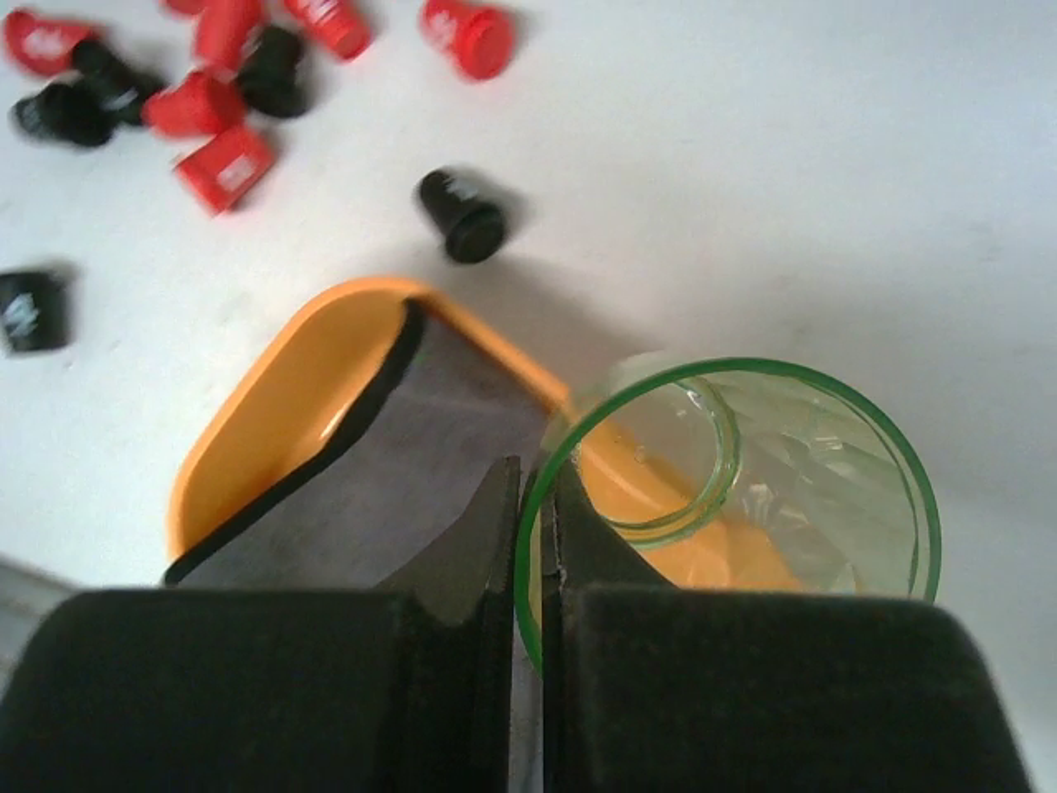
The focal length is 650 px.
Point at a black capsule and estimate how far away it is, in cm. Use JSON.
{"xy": [471, 222], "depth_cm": 29.9}
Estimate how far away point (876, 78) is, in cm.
30.4
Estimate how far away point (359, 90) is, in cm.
35.0
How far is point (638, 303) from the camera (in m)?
0.311
